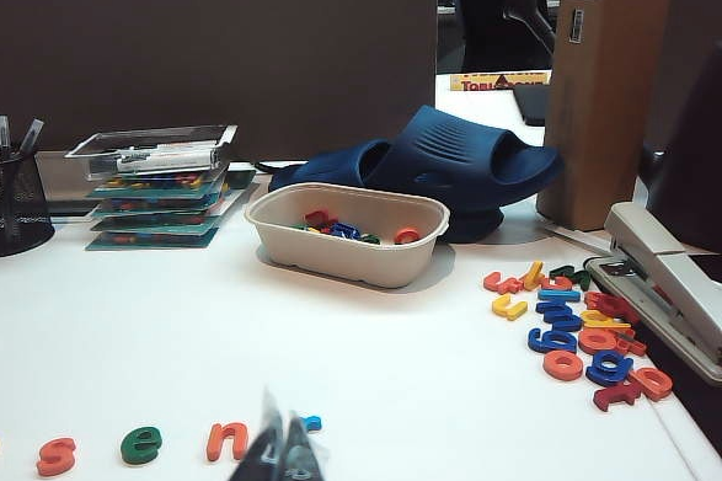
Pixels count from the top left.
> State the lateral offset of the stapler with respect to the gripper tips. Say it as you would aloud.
twenty-three centimetres right
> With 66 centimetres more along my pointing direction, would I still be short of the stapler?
no
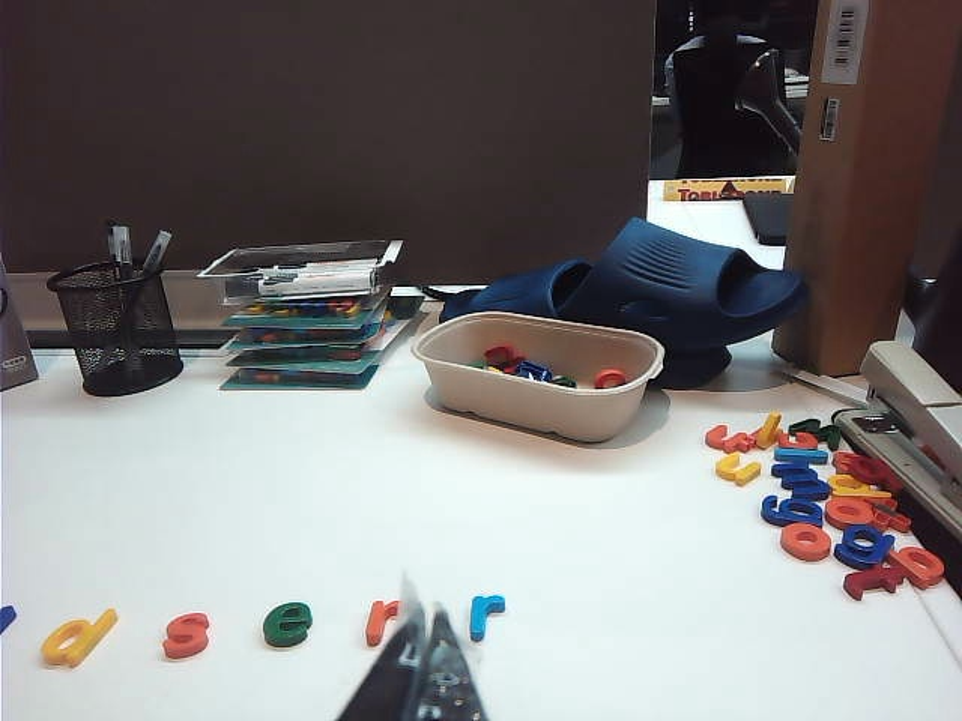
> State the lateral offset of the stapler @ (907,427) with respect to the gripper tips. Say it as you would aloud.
twenty-seven centimetres right
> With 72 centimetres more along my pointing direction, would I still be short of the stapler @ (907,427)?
no
